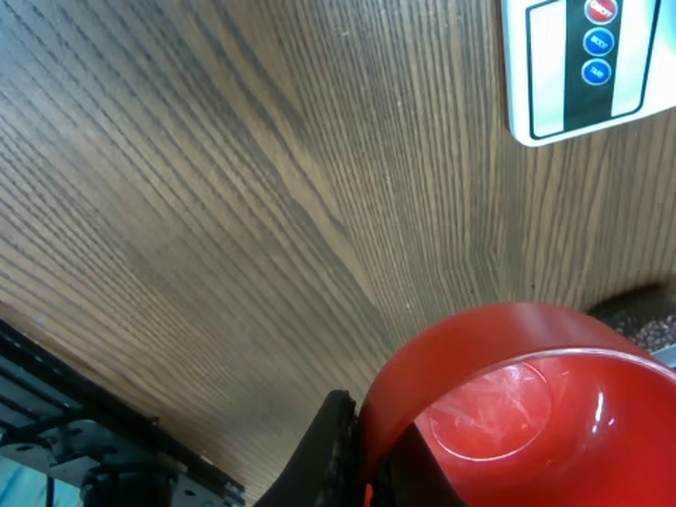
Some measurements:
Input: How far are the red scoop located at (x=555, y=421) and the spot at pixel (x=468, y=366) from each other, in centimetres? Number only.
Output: 4.3
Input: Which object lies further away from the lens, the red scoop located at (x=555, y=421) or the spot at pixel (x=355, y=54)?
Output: spot at pixel (x=355, y=54)
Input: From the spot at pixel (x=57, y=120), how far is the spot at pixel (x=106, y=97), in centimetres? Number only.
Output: 2.4
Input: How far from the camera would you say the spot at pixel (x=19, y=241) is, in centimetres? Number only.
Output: 24.0
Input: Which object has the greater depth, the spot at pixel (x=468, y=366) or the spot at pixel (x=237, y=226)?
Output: spot at pixel (x=237, y=226)
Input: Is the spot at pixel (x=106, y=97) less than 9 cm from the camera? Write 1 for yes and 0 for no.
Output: 0
